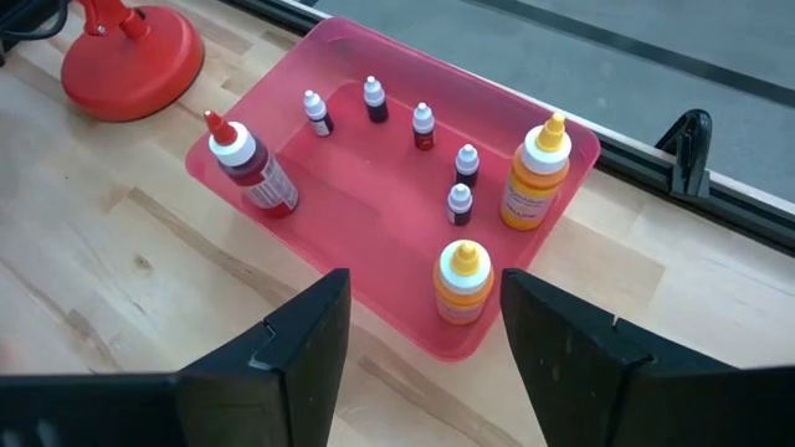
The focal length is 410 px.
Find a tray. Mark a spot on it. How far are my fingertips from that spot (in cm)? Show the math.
Where the fingertips would meet: at (434, 290), depth ~ 10.9 cm
Tray: at (374, 236), depth ~ 33.4 cm
Ahead = object depth - fingertip depth = 33.4 - 10.9 = 22.5 cm
Right of the fingertips ~ -2.8 cm
Down from the fingertips ~ -0.6 cm
Straight-line distance = sqrt(ahead**2 + right**2 + down**2) = sqrt(22.5**2 + (-2.8)**2 + (-0.6)**2) = 22.7 cm
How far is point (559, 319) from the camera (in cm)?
7.9
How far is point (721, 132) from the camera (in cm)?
127.4
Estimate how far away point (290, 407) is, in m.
0.061
